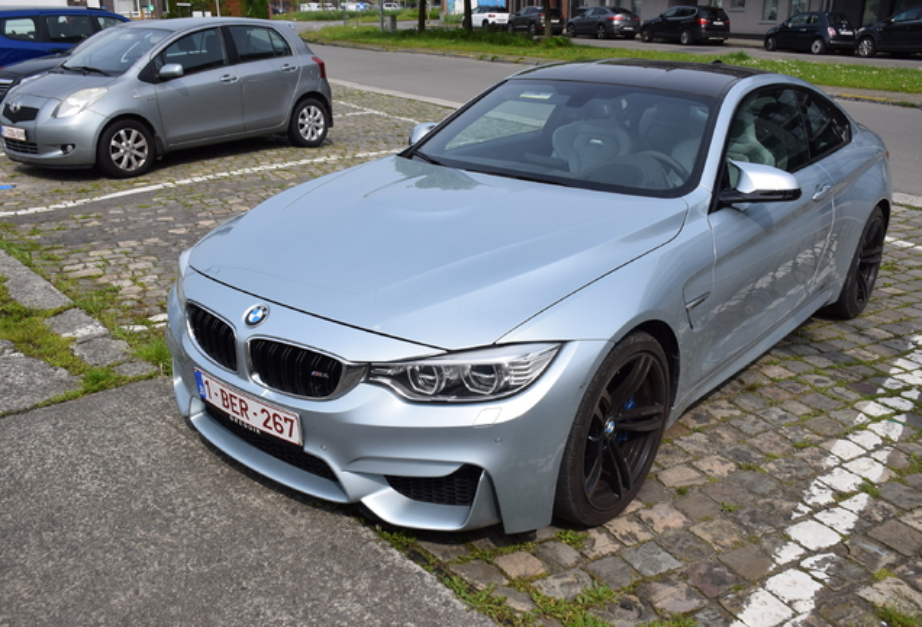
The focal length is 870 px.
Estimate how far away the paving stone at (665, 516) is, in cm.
335.0
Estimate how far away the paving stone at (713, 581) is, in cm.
298.6
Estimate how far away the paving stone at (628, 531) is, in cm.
326.6
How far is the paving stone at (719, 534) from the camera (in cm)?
325.0
